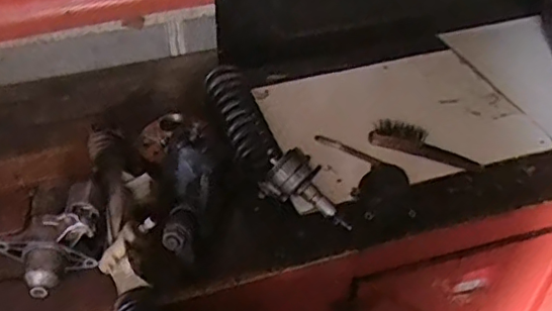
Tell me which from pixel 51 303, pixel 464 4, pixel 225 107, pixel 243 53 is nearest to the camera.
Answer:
pixel 51 303

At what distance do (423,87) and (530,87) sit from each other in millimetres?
286

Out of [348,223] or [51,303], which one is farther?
[348,223]

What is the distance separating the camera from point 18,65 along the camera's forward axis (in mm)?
1192

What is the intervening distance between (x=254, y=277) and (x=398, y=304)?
29.3 cm

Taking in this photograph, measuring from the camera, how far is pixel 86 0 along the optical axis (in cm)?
108.8

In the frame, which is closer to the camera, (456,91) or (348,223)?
(348,223)

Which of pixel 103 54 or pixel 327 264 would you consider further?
pixel 103 54

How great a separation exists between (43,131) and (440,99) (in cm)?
79.5

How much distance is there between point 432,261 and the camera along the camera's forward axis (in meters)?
0.982

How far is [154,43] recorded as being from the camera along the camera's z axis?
4.143 ft

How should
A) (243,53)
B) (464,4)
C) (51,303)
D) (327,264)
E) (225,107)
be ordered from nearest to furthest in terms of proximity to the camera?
(51,303)
(327,264)
(225,107)
(243,53)
(464,4)

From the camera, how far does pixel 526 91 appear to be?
1313 mm

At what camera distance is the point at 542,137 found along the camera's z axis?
1067 mm

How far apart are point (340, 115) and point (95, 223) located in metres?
0.558

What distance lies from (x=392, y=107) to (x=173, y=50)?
0.499 m

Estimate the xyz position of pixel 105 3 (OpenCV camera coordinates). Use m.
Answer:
(-0.329, -0.294, 1.104)

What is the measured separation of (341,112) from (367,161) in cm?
19.7

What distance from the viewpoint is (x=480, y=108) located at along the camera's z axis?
45.91 inches

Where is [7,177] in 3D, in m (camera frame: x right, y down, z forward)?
(-0.471, 0.038, 1.005)

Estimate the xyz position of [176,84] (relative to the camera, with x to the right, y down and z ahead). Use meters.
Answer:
(-0.212, -0.152, 1.218)

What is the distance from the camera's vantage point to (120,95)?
3.869ft

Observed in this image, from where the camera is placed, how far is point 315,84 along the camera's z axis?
48.55 inches
